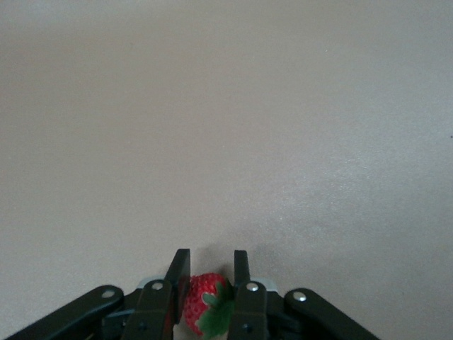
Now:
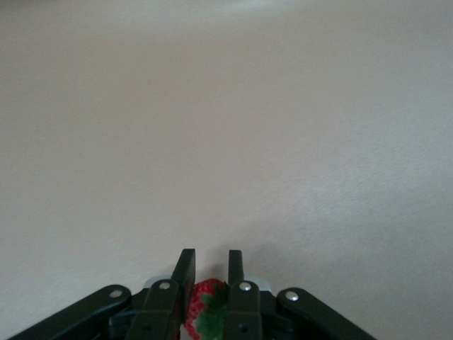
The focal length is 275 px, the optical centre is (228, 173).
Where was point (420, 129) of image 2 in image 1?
[308, 116]
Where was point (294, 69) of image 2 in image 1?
[180, 62]
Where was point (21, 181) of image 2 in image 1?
out of view
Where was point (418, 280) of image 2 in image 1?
[297, 272]
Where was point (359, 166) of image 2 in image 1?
[241, 158]
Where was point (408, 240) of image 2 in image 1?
[289, 231]
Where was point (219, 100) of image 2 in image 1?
[96, 100]
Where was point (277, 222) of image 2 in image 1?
[148, 224]
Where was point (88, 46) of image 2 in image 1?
out of view
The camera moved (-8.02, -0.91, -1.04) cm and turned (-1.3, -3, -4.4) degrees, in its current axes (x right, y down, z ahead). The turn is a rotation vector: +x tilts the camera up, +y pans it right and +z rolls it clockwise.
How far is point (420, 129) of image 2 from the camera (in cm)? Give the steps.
Match in image 1: (308, 116)
Lens distortion: small
Without the rotation = (308, 116) rotated by (1.3, 3, 4.4) degrees = (329, 115)
Disparity in x = 329 - 420 = -91 px
Pixels from centre = 329 - 228 = 101 px
Depth = (focal length × move right - pixels from centre × move ahead) / disparity = (275 × (-8.02) - 101 × (-1.04)) / (-91) = (-2205.5 - (-105.04)) / (-91) = -2100.46 / (-91) = 23.1 cm
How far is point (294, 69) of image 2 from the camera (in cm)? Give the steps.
Match in image 1: (180, 62)
Lens distortion: small
Without the rotation = (180, 62) rotated by (1.3, 3, 4.4) degrees = (203, 53)
Disparity in x = 203 - 294 = -91 px
Pixels from centre = 203 - 228 = -25 px
Depth = (focal length × move right - pixels from centre × move ahead) / disparity = (275 × (-8.02) - (-25) × (-1.04)) / (-91) = (-2205.5 - 26) / (-91) = -2231.5 / (-91) = 24.5 cm
